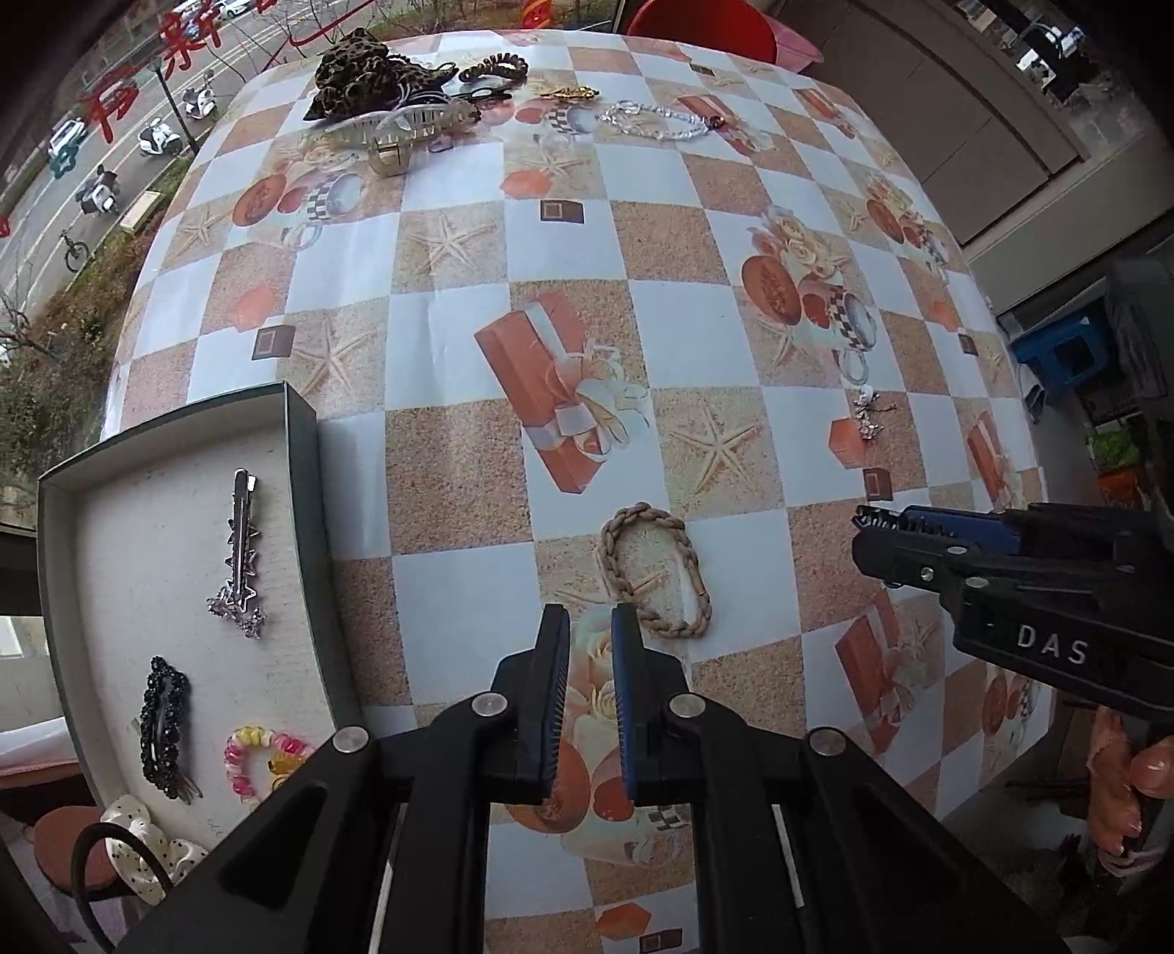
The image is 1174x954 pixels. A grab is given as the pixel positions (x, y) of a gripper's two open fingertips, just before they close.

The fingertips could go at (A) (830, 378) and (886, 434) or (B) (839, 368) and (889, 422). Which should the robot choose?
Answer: B

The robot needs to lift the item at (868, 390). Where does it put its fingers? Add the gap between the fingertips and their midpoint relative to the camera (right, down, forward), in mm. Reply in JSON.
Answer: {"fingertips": [[836, 398], [889, 401]], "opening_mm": 52, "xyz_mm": [172, -64, 244]}

